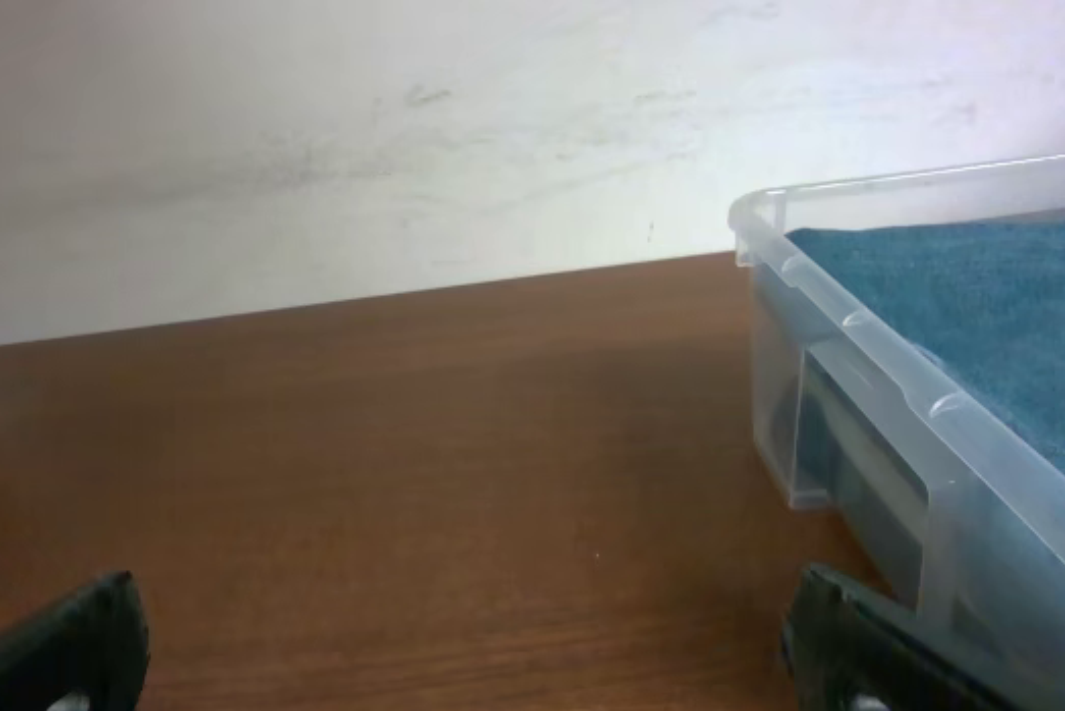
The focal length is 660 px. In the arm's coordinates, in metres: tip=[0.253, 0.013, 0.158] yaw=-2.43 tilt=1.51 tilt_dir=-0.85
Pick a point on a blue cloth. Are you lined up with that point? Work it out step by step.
Blue cloth: at (994, 294)
Where the gripper would land, going straight down: below the image
Gap right in the image ≈ 0.223 m
Gap up in the image ≈ 0.199 m
Image right, in the arm's axes = (cos(yaw), sin(yaw)) = (cos(-2.43), sin(-2.43)) = (-0.757, -0.653)
Image up, in the arm's axes = (-sin(yaw), cos(yaw)) = (0.653, -0.757)
Move = gap right × image right + gap up × image up = 0.223 × (-0.757, -0.653) + 0.199 × (0.653, -0.757) = (-0.039, -0.296) m
Target = tip + move = (0.253, 0.013) + (-0.039, -0.296) = (0.214, -0.283) m
Length of the move = √((-0.039)² + (-0.296)²) = 0.299 m
Lined up (within 0.02 m)? 0.299 ≥ 0.02, so no
